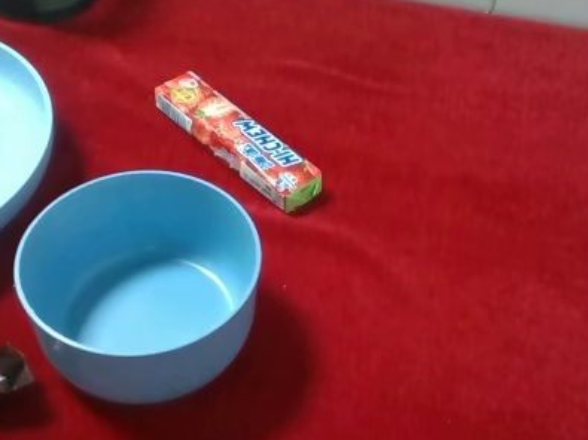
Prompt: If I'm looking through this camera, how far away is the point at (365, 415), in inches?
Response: About 15.9 inches from the camera.

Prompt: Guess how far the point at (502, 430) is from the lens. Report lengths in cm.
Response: About 40.3 centimetres from the camera.

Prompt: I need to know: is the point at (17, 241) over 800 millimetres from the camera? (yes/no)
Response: no

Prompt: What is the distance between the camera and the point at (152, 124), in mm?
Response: About 538 millimetres from the camera.

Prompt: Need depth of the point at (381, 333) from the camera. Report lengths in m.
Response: 0.435 metres.

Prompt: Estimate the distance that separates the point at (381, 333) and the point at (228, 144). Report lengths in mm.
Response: My estimate is 141 millimetres.

